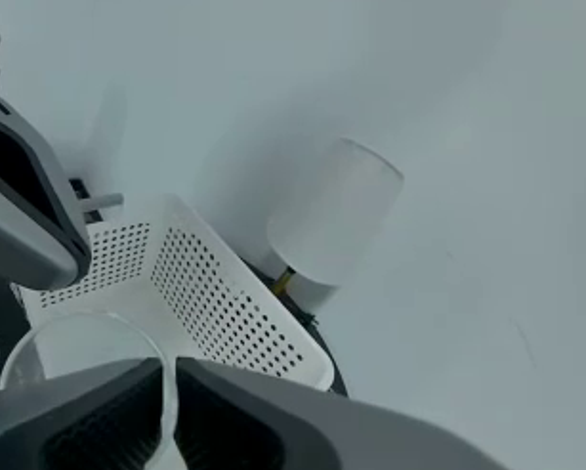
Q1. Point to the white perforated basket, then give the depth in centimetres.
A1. (205, 291), 41.3 cm

